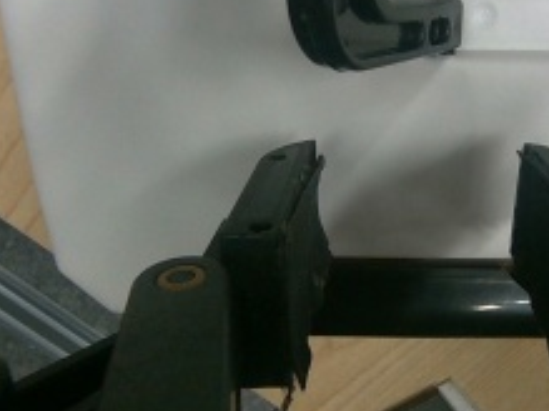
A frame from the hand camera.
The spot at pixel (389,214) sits 12 cm from the camera.
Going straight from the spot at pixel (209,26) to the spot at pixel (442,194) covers 6 cm.
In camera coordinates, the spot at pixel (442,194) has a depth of 11 cm.
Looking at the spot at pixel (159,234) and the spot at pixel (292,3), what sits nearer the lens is the spot at pixel (292,3).
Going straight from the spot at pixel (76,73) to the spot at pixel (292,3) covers 7 cm.
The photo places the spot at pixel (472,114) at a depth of 10 cm.
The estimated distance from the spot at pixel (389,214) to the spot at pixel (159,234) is 5 cm.
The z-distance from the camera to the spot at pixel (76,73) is 12 cm.
